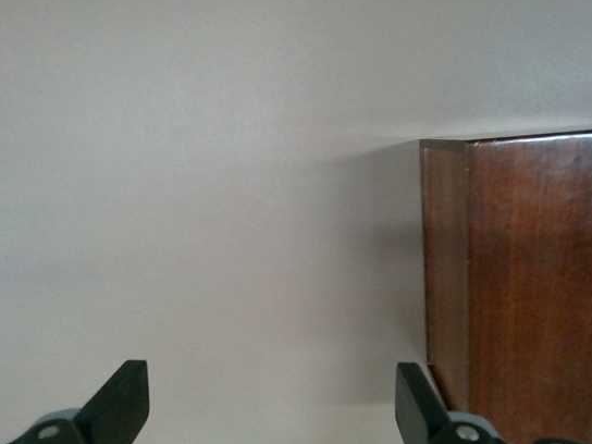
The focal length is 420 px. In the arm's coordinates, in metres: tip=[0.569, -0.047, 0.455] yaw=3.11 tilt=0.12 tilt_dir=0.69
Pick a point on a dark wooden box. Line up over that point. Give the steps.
Dark wooden box: at (532, 218)
Spot straight below the gripper: (319, 215)
Gap right in the picture ≈ 0.206 m
Gap up in the picture ≈ 0.028 m
Picture right, in the arm's axes = (cos(yaw), sin(yaw)) = (cos(3.11), sin(3.11)) = (-1.000, 0.032)
Picture up, in the arm's axes = (-sin(yaw), cos(yaw)) = (-0.032, -1.000)
Move = gap right × picture right + gap up × picture up = 0.206 × (-1.000, 0.032) + 0.028 × (-0.032, -1.000) = (-0.207, -0.021) m
Goal = tip + move = (0.569, -0.047) + (-0.207, -0.021) = (0.362, -0.068) m
Length of the move = √((-0.207)² + (-0.021)²) = 0.208 m
Lined up already (within 0.02 m)? 0.208 ≥ 0.02, so no
